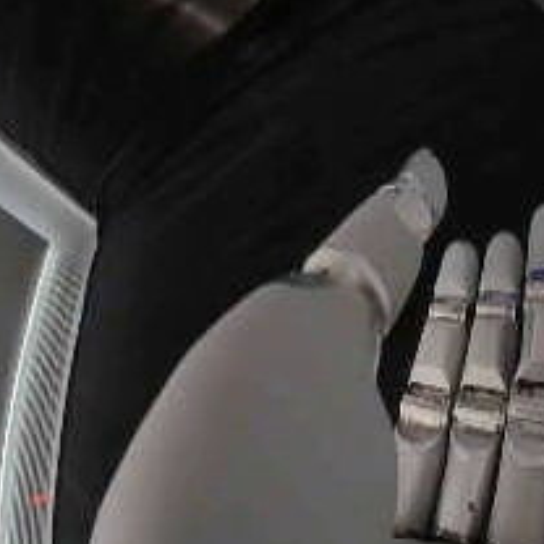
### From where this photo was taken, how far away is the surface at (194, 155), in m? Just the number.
1.32

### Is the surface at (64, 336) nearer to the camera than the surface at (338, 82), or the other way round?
surface at (338, 82)

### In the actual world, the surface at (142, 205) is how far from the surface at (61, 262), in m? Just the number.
0.46

